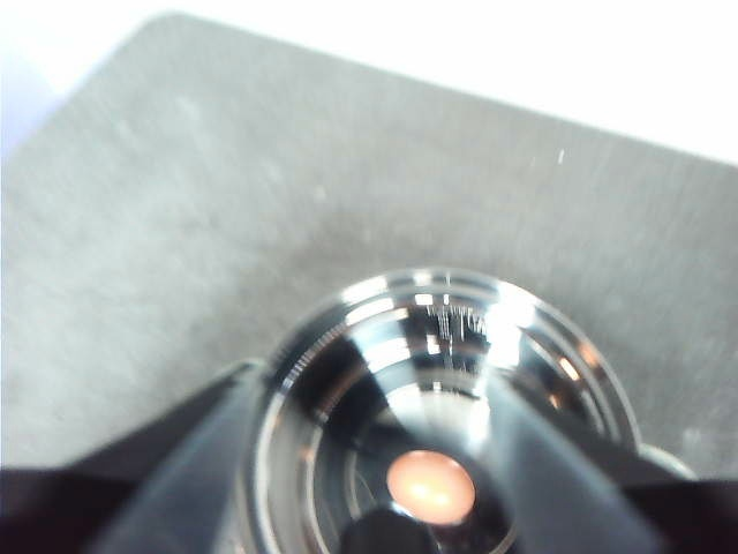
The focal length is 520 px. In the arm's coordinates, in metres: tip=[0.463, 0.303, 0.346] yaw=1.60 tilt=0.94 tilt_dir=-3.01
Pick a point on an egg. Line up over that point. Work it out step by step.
Egg: at (429, 486)
Spot straight below the gripper: (429, 524)
Gap right in the picture ≈ 0.001 m
Gap up in the picture ≈ 0.026 m
Picture right, in the arm's axes = (cos(yaw), sin(yaw)) = (cos(1.60), sin(1.60)) = (-0.029, 1.000)
Picture up, in the arm's axes = (-sin(yaw), cos(yaw)) = (-1.000, -0.029)
Move = gap right × picture right + gap up × picture up = 0.001 × (-0.029, 1.000) + 0.026 × (-1.000, -0.029) = (-0.026, 0.000) m
Goal = tip + move = (0.463, 0.303) + (-0.026, 0.000) = (0.437, 0.303) m
Distance to move = √((-0.026)² + 0.000²) = 0.026 m
Already lined up (within 0.02 m)? 0.026 ≥ 0.02, so no
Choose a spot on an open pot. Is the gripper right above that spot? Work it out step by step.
Open pot: at (450, 394)
Spot straight below the gripper: (429, 524)
Gap right in the picture ≈ 0.021 m
Gap up in the picture ≈ 0.096 m
Picture right, in the arm's axes = (cos(yaw), sin(yaw)) = (cos(1.60), sin(1.60)) = (-0.029, 1.000)
Picture up, in the arm's axes = (-sin(yaw), cos(yaw)) = (-1.000, -0.029)
Move = gap right × picture right + gap up × picture up = 0.021 × (-0.029, 1.000) + 0.096 × (-1.000, -0.029) = (-0.097, 0.018) m
Goal = tip + move = (0.463, 0.303) + (-0.097, 0.018) = (0.366, 0.321) m
Distance to move = √((-0.097)² + 0.018²) = 0.099 m
Lined up (within 0.02 m)? 0.099 ≥ 0.02, so no
